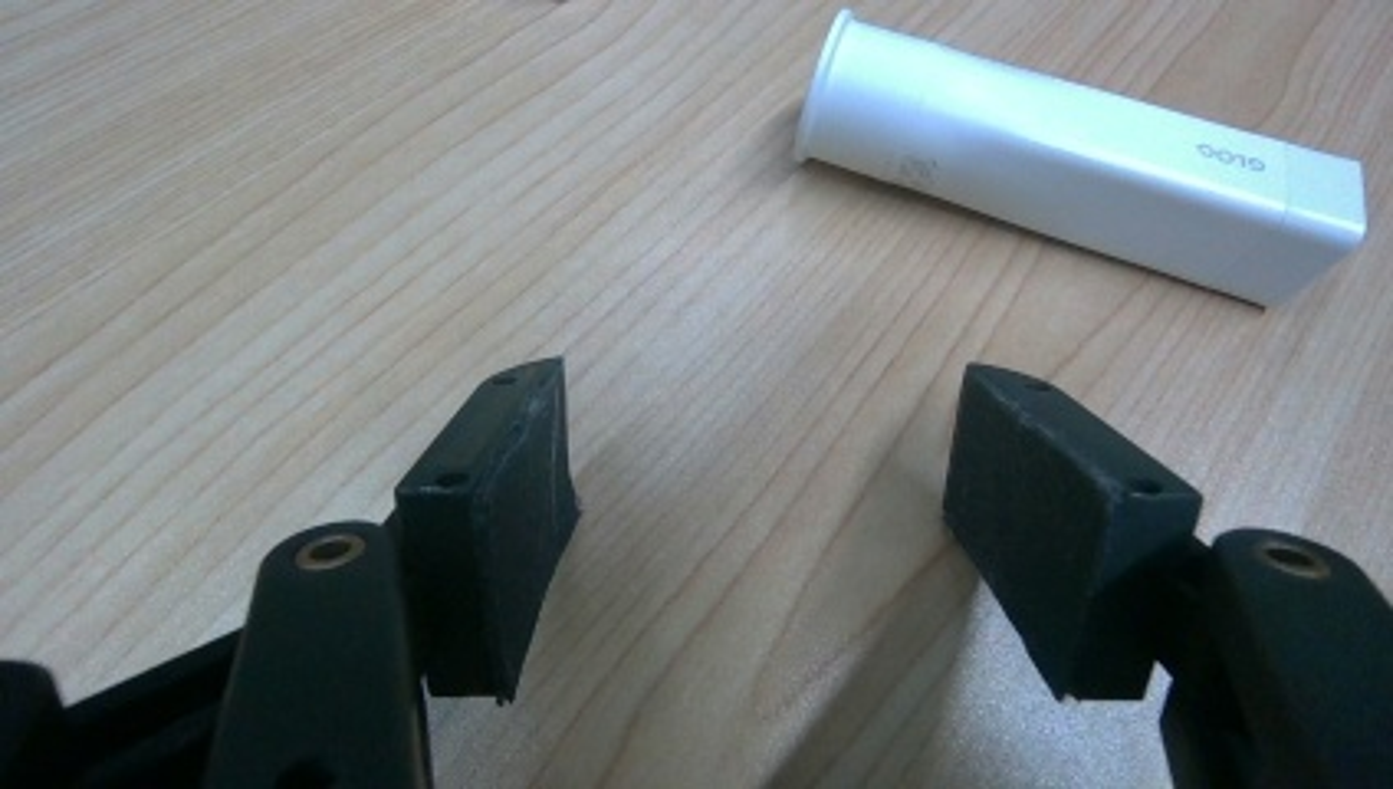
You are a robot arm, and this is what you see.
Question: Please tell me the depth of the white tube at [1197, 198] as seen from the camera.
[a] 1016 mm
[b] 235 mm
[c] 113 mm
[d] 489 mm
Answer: [c] 113 mm

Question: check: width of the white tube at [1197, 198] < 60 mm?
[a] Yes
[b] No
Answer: [a] Yes

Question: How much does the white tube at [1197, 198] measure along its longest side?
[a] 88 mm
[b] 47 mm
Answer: [a] 88 mm

